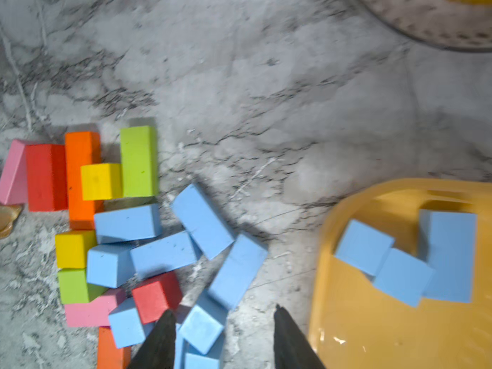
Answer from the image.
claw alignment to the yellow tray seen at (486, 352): right 0.198 metres; down 0.098 metres
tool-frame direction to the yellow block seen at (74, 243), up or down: down
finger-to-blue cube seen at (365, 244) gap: 0.123 metres
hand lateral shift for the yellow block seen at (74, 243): left 0.142 metres
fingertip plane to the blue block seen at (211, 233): 0.110 metres
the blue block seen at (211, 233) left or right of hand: left
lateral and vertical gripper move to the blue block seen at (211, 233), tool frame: left 0.014 metres; down 0.039 metres
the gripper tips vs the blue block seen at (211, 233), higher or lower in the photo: lower
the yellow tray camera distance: 0.182 metres
